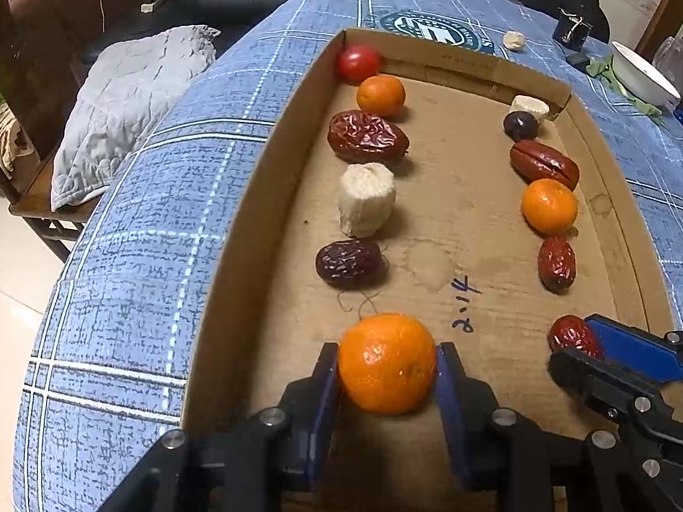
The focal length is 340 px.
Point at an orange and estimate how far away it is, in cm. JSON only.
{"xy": [387, 353], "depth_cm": 10.0}
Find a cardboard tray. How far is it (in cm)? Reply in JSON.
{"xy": [390, 492], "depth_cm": 10.3}
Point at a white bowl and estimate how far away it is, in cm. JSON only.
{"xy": [637, 73], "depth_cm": 34.4}
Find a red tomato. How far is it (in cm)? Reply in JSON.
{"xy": [359, 63], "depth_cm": 21.1}
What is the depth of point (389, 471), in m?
0.107
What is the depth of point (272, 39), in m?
0.243
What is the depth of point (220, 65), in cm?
21.8
